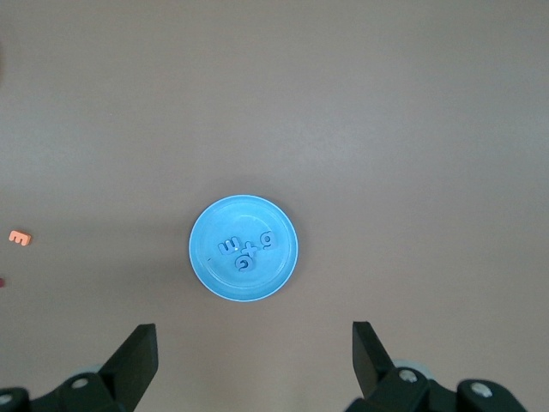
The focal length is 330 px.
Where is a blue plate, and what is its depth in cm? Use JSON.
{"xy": [243, 244], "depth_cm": 62.4}
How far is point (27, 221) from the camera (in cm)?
61.6
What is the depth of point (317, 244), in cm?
63.1
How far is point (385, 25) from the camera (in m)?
0.595
